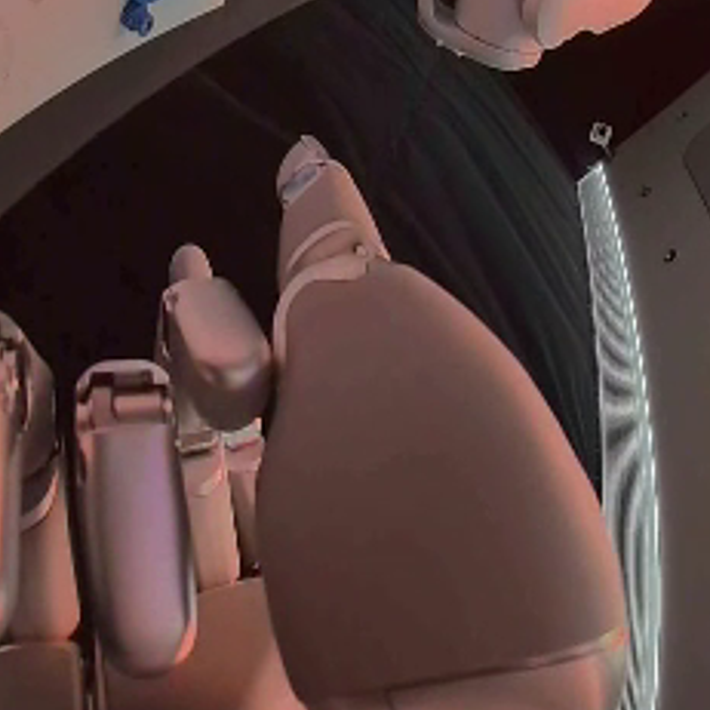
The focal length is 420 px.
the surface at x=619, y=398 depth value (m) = 1.6
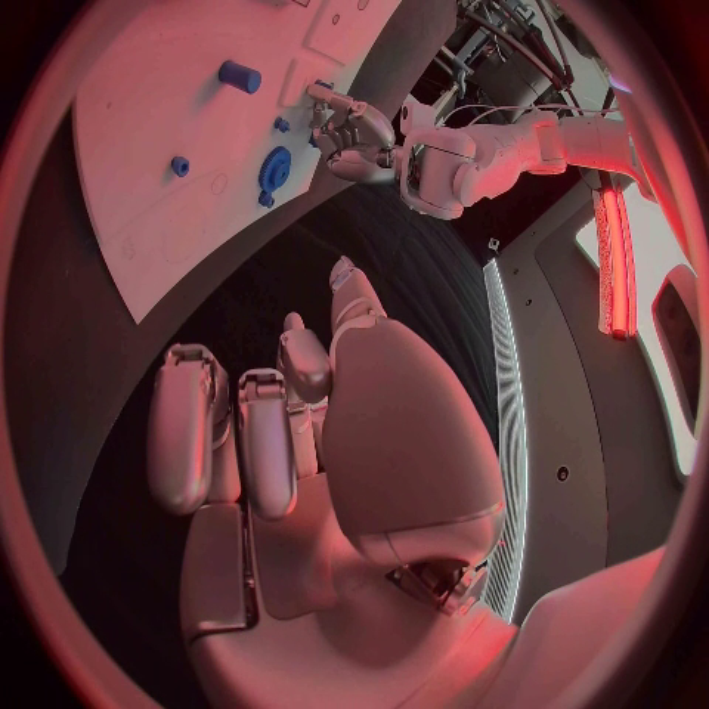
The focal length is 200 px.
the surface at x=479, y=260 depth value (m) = 2.5
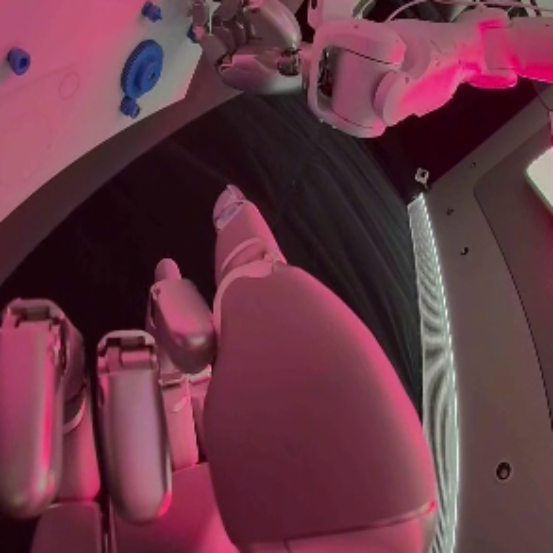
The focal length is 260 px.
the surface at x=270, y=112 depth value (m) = 1.3
